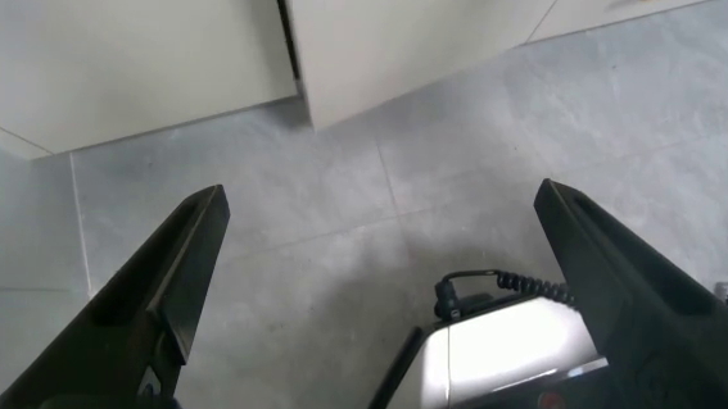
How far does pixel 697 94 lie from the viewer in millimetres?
854

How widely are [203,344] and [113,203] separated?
0.963ft

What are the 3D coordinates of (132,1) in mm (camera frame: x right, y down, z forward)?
(-222, -195, 399)

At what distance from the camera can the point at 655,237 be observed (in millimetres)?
769

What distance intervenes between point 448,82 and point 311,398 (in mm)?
620

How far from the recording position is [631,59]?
859mm

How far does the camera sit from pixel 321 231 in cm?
73.5

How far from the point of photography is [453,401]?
19.37 inches

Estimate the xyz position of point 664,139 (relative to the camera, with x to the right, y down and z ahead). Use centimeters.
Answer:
(57.9, -12.6, 82.5)

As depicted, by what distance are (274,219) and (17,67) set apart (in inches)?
15.87

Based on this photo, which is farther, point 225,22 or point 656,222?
point 656,222

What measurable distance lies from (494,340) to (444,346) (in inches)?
2.45

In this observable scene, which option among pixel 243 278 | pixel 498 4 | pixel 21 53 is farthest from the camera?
pixel 243 278

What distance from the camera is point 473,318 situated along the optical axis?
1.623 ft

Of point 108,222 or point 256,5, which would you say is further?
point 108,222

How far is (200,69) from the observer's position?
1.754 ft

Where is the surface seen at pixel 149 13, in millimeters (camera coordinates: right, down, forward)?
(-217, -193, 420)

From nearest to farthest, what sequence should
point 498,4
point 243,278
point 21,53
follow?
1. point 21,53
2. point 498,4
3. point 243,278

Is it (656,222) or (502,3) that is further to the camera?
(656,222)

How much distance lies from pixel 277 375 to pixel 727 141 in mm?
949

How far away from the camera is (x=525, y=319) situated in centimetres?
50.5

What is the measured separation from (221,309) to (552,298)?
509 millimetres

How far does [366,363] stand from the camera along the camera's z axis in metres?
0.689
